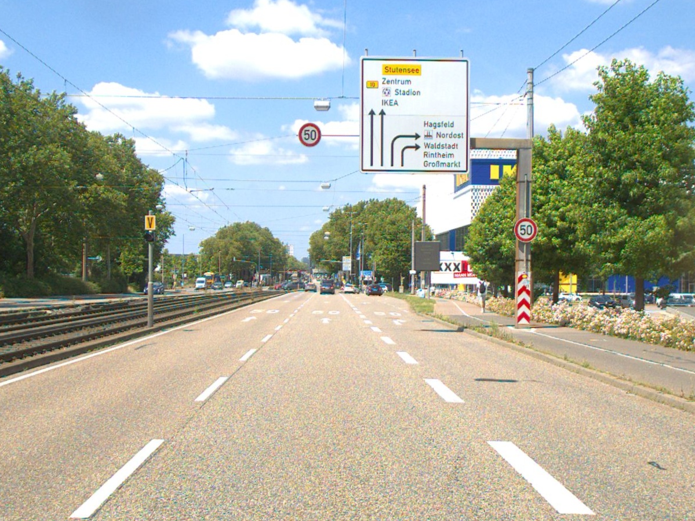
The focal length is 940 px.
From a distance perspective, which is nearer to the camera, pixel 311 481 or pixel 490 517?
pixel 490 517

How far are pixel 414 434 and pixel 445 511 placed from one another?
10.4 feet

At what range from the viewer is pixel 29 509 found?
643cm

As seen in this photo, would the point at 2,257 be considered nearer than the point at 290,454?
No

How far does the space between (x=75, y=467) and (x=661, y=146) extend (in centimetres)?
2386

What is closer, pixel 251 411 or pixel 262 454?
pixel 262 454

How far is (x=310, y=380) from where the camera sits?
14.9 metres

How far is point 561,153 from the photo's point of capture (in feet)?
128

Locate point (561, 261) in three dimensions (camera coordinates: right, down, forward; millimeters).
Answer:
(8865, 55, 38806)

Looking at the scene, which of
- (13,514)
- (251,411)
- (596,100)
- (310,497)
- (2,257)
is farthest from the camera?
(2,257)

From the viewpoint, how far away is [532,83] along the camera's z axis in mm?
46294

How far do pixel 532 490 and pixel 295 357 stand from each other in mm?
12314

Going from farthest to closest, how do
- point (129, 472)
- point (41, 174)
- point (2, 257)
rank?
point (2, 257) → point (41, 174) → point (129, 472)

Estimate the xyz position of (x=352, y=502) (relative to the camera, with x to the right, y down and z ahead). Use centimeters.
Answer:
(4, 169, 682)

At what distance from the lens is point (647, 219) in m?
27.9

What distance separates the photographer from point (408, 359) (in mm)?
19151

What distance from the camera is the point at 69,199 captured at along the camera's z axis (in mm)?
75648

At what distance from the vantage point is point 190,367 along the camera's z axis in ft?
55.4

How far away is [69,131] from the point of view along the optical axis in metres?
78.6

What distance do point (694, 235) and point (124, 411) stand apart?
836 inches

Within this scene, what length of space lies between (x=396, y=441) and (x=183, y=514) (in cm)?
328

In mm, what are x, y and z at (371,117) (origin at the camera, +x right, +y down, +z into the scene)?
(771, -4323, 29827)

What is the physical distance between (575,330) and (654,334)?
5651 mm
